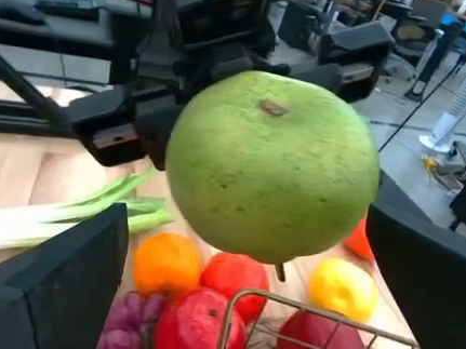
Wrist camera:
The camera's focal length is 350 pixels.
Passing an item from the spot of the orange located at (165, 263) to the spot of the yellow lemon, which image direction does it move: right or left?

Right

Which side of the yellow lemon do I put my fingers on to slide it closer to the gripper, left or right, in the camera view?

Right

